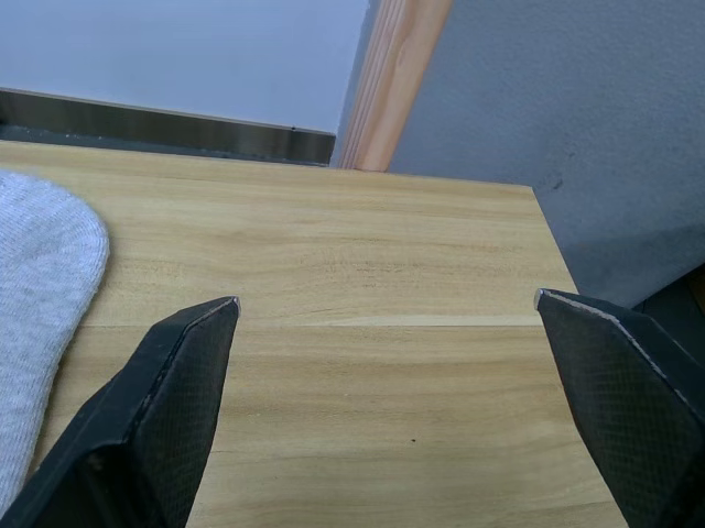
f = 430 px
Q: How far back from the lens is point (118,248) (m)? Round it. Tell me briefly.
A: Approximately 0.17 metres.
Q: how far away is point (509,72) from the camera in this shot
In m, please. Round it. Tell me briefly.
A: Looks like 0.53 metres.
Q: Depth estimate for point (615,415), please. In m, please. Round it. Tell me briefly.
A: It's 0.08 metres away.
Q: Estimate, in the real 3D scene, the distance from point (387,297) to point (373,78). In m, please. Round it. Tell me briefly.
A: Around 0.13 metres, point to point.
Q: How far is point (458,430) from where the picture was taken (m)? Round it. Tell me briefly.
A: 0.16 metres.
